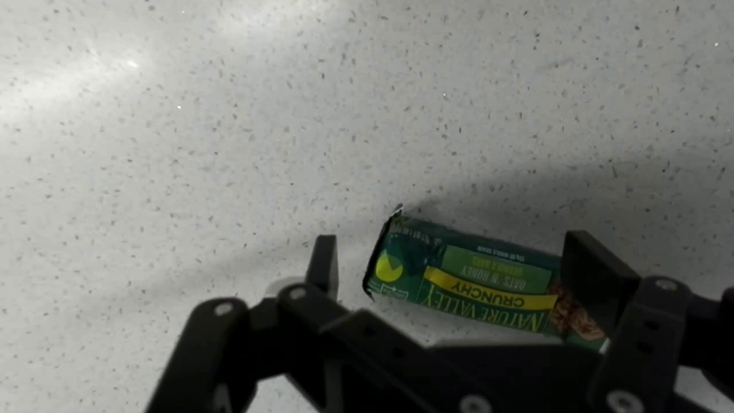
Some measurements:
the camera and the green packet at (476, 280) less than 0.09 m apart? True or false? False.
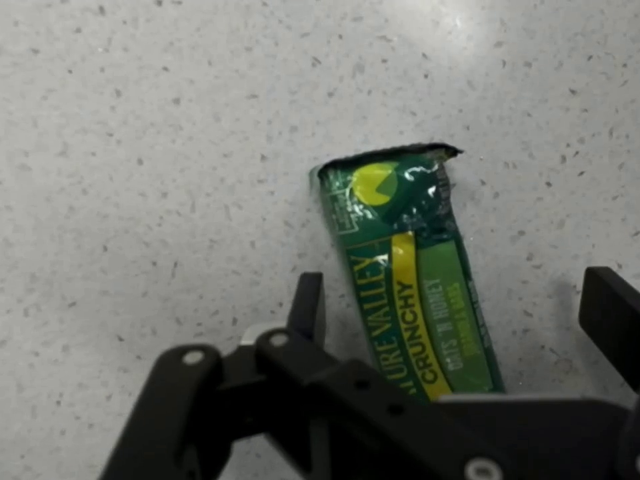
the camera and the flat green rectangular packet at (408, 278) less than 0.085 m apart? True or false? False.
